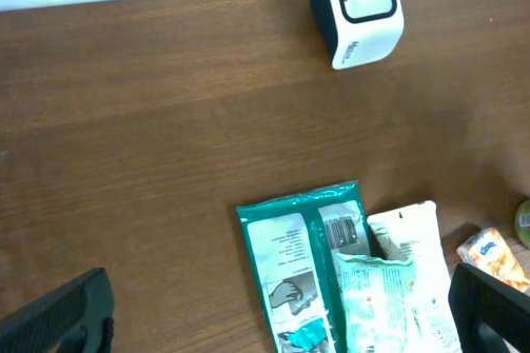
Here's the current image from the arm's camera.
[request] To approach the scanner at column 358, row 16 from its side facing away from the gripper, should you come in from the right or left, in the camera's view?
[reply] Right
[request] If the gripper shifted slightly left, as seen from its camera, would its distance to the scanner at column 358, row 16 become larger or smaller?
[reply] Larger
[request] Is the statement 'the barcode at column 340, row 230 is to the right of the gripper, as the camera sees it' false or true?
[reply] True
